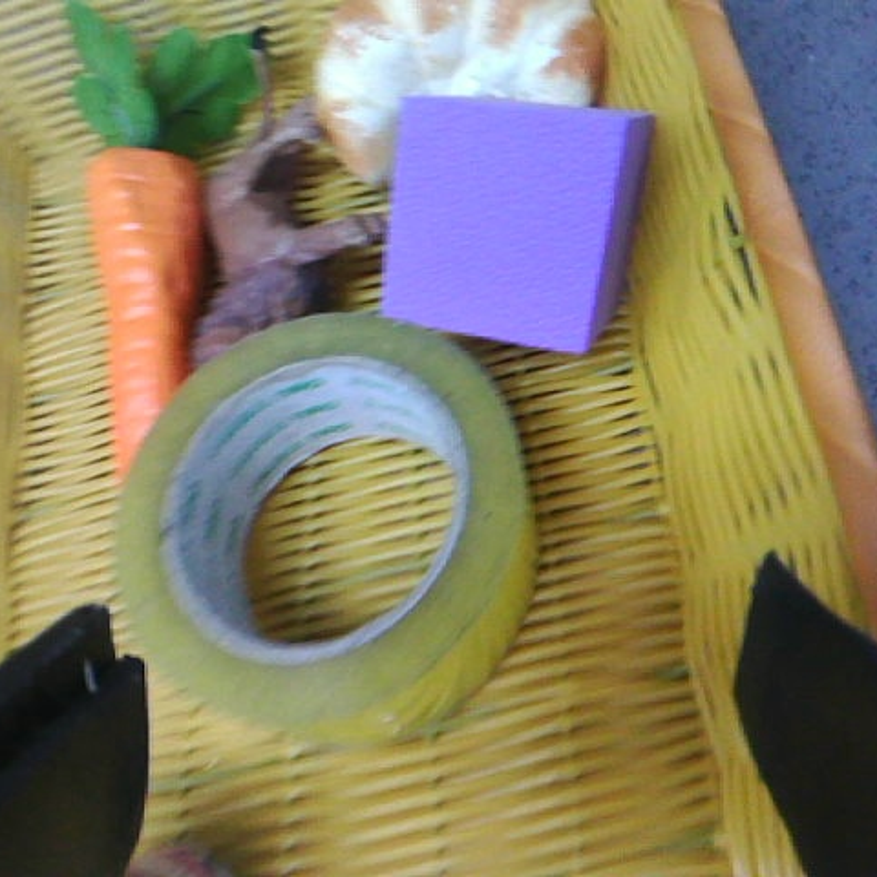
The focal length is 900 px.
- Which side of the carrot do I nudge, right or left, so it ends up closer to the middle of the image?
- left
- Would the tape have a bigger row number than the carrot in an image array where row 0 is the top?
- yes
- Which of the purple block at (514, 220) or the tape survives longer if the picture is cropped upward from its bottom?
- the purple block
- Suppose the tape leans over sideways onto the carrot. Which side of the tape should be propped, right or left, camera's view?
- left
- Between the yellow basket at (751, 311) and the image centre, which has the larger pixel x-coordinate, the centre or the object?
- the object
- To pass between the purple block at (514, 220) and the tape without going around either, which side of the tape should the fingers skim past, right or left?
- right
